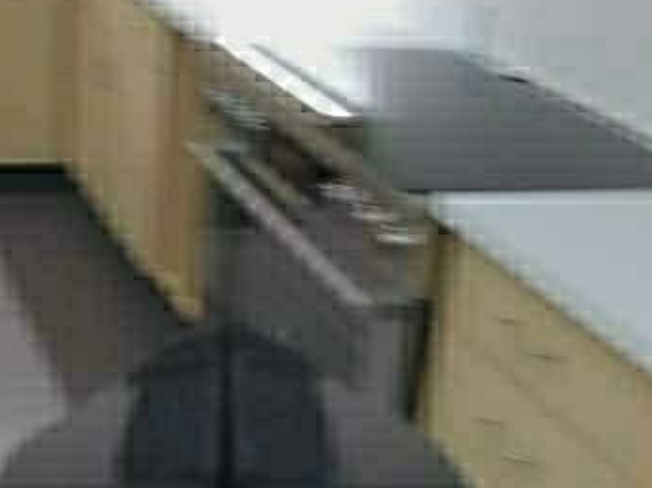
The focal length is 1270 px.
Question: From where this photo was taken, how far away is point column 616, row 90? (Unit: feet) Reply in plain English.
Answer: Maybe 7.0 feet.

Question: Point column 445, row 82 or point column 416, row 401: which one is farther away from the camera? Reply in plain English.
Answer: Point column 445, row 82 is further away.

Question: What's the distance from my viewpoint to point column 355, row 145? (Unit: feet) Reply in plain English.
Answer: The depth is 6.1 feet.

Question: So is point column 378, row 134 further from the camera than 4 feet, would you say? True or false?
Answer: true

Question: Point column 35, row 193 — depth? (Unit: feet) Reply in plain English.
Answer: Its depth is about 11.4 feet.

Question: What depth does the camera see point column 633, row 250 at? (Unit: feet) Reply in plain English.
Answer: 5.2 feet.

Question: Point column 378, row 134 and point column 35, row 193: distance? (Unit: feet) Reply in plain English.
Answer: Straight line: 5.9 feet.

Question: In the actual world, point column 416, row 401 is how far from point column 355, row 145? (Unit: feet) Reply in plain English.
Answer: It's about 1.3 feet.

